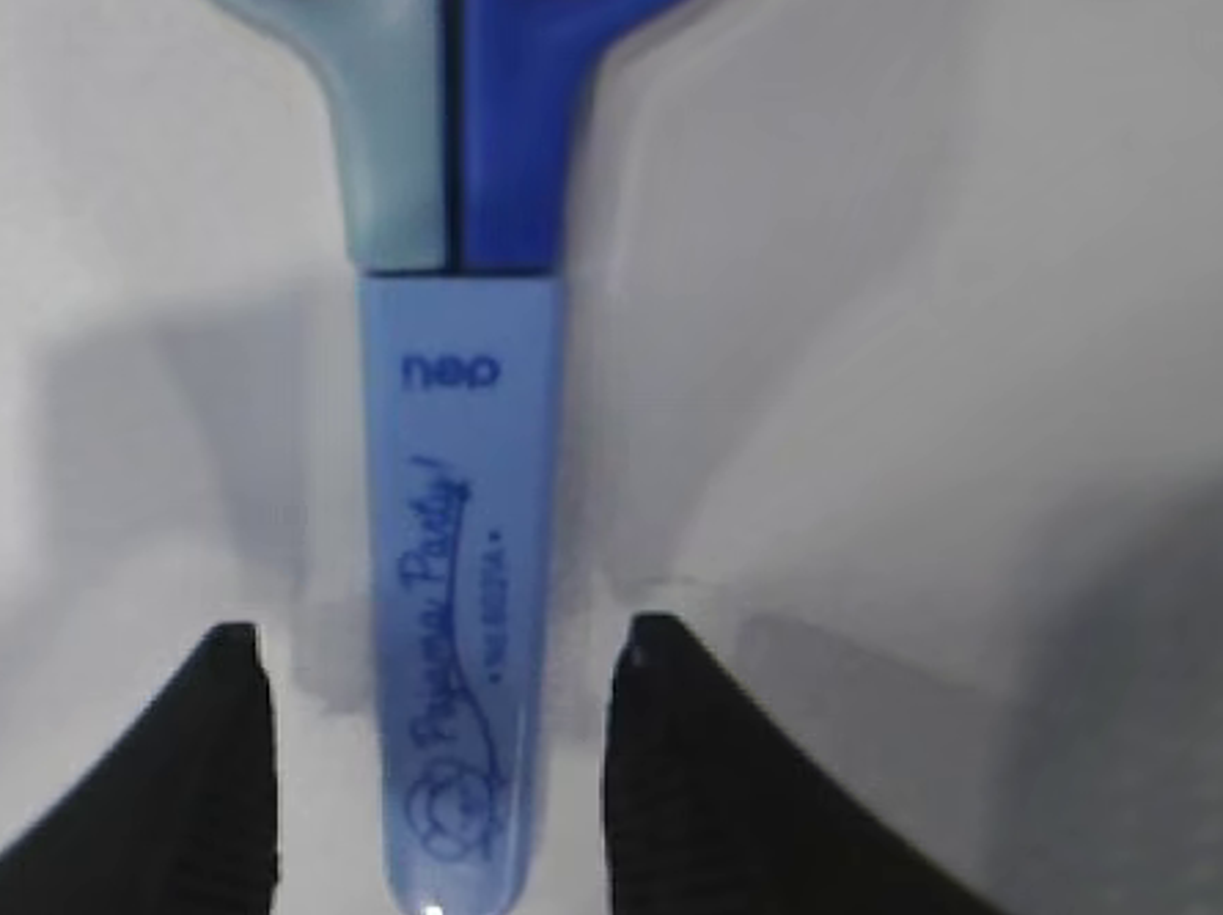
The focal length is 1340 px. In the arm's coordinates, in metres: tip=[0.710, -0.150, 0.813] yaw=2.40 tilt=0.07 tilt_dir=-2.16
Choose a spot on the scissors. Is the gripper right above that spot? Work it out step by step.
Scissors: at (457, 317)
Where the gripper would land: (435, 624)
Gap right in the picture ≈ 0.002 m
Gap up in the picture ≈ 0.029 m
Picture right, in the arm's axes = (cos(yaw), sin(yaw)) = (cos(2.40), sin(2.40)) = (-0.737, 0.675)
Picture up, in the arm's axes = (-sin(yaw), cos(yaw)) = (-0.675, -0.737)
Move = gap right * picture right + gap up * picture up = 0.002 * (-0.737, 0.675) + 0.029 * (-0.675, -0.737) = (-0.021, -0.020) m
Target = tip + move = (0.710, -0.150) + (-0.021, -0.020) = (0.689, -0.170) m
Distance to move = sqrt((-0.021)^2 + (-0.020)^2) = 0.029 m
Lined up (within 0.02 m)? 0.029 >= 0.02, so no
